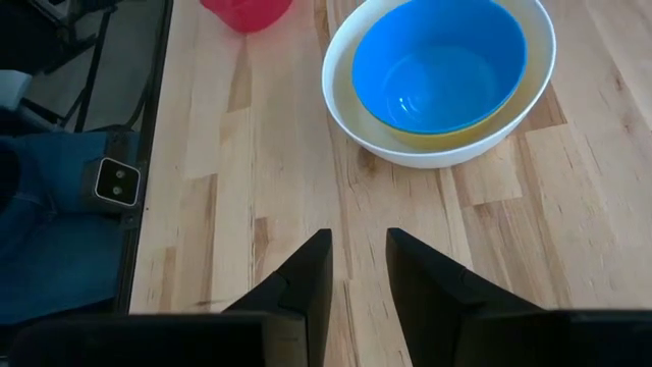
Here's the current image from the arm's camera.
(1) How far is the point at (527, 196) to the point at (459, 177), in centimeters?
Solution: 4.8 cm
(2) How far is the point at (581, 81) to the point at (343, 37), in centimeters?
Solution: 18.7 cm
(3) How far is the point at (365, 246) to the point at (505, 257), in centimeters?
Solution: 10.1 cm
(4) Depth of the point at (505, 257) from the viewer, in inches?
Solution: 9.0 in
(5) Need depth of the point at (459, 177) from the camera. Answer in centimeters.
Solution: 25.7 cm
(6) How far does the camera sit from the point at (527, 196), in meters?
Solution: 0.237 m
